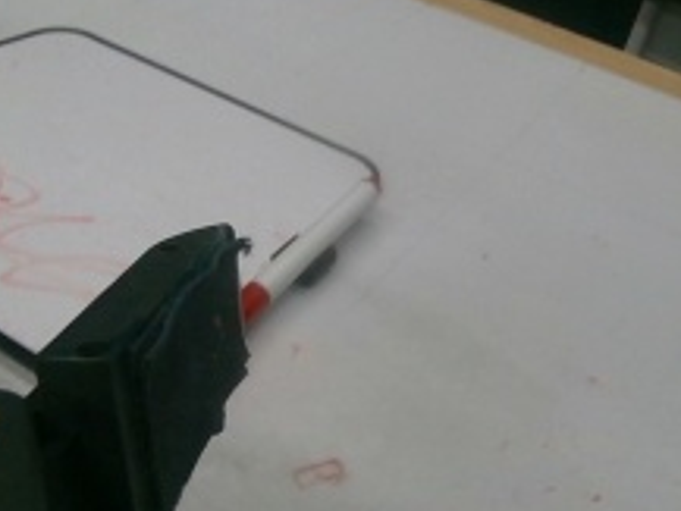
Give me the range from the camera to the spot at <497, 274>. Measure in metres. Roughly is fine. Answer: roughly 0.27 m
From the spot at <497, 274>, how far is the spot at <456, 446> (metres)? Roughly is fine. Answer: roughly 0.08 m
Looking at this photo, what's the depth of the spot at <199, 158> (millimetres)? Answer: roughly 300 mm
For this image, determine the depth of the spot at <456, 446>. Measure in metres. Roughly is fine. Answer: roughly 0.21 m
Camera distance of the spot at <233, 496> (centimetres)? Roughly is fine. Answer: roughly 19 cm
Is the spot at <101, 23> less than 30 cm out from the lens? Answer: no
